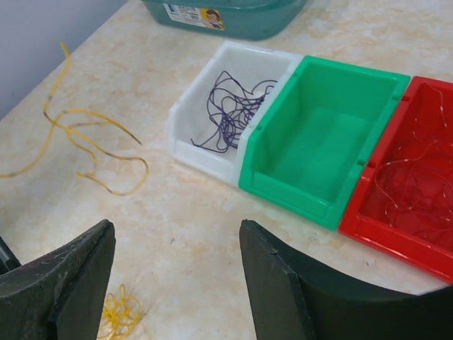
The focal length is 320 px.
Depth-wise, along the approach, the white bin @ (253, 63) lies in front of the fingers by 33.3 centimeters.
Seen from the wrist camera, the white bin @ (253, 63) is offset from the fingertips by 9.7 centimeters to the right.
